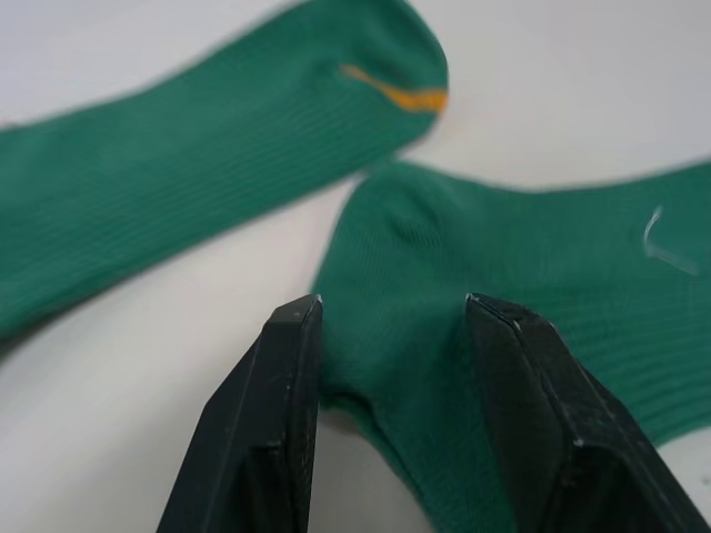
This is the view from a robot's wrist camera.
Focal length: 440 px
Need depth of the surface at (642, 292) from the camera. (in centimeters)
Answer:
10.9 cm.
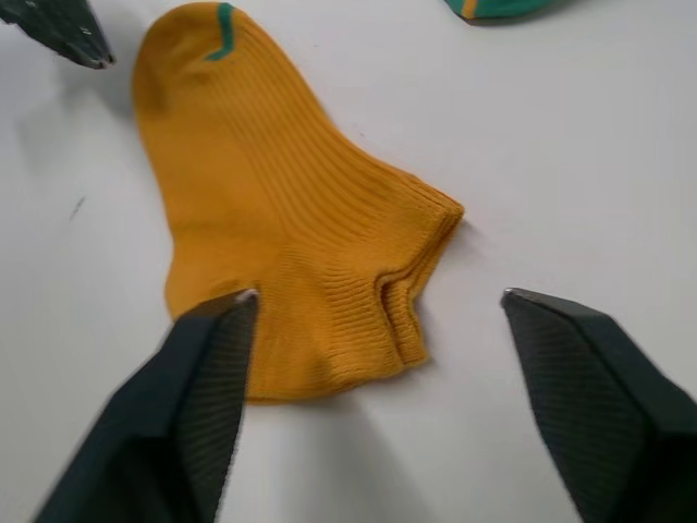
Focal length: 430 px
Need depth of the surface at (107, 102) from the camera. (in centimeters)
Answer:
22.3 cm.
